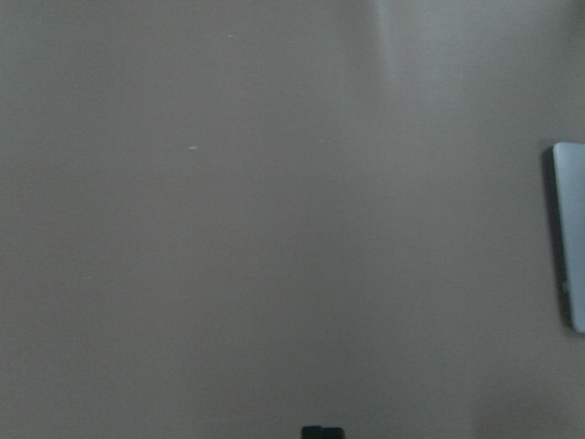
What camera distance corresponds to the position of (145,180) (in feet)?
1.262

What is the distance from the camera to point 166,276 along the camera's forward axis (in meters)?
0.376

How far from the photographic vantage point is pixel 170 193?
1.263 feet

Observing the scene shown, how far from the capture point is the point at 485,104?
477mm

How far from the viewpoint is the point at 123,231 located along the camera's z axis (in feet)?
1.243

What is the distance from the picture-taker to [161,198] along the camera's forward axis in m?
0.384

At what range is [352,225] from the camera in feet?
1.353

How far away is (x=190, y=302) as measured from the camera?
37.5cm

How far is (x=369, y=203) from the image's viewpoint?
420mm
